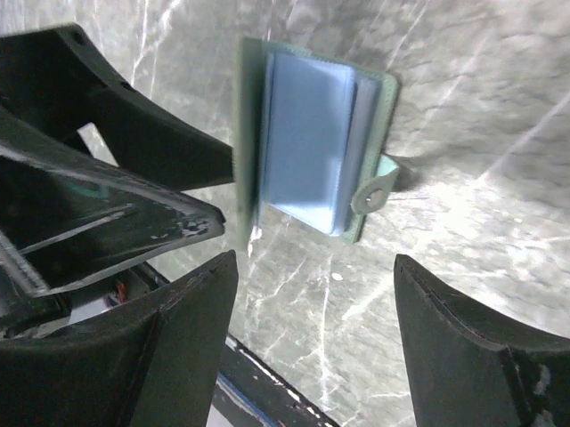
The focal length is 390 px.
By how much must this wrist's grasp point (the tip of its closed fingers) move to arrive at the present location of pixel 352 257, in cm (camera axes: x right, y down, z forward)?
(3.2, 1.0, 9.8)

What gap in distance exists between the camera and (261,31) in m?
0.244

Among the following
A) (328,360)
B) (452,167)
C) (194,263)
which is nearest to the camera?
(452,167)

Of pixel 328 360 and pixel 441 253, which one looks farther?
pixel 328 360

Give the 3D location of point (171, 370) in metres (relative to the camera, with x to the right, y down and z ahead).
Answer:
(-0.025, 0.036, 0.091)

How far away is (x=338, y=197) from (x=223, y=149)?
0.070m

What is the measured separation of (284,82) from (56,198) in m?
0.123

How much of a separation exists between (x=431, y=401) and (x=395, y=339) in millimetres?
160

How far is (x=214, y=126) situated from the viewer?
305 millimetres

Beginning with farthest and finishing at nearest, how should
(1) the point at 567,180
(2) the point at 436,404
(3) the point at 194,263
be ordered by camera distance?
(3) the point at 194,263, (1) the point at 567,180, (2) the point at 436,404

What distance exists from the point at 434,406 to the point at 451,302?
0.025 m

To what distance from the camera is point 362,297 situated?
0.823 ft

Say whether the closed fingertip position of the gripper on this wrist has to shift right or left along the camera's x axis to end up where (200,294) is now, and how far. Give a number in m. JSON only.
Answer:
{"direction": "left", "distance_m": 0.034}

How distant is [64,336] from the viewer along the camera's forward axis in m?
0.073

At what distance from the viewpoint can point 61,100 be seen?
0.208 meters

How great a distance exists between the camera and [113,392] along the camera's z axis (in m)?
0.068

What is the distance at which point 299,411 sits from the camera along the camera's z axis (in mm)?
340

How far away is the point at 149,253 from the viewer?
0.591ft

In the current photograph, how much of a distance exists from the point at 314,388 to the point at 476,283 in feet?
0.591

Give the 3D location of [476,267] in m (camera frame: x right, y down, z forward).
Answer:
(0.099, 0.028, 0.190)

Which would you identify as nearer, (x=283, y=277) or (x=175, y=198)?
(x=175, y=198)

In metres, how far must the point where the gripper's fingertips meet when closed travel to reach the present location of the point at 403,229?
0.086

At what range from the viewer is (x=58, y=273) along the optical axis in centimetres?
17.8

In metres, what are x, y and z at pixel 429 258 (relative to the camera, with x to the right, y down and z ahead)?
(0.081, 0.025, 0.208)

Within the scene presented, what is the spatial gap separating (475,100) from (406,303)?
0.351ft

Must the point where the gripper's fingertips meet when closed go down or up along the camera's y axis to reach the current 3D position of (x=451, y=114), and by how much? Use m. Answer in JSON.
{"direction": "up", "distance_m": 0.066}

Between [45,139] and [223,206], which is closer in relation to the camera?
[45,139]
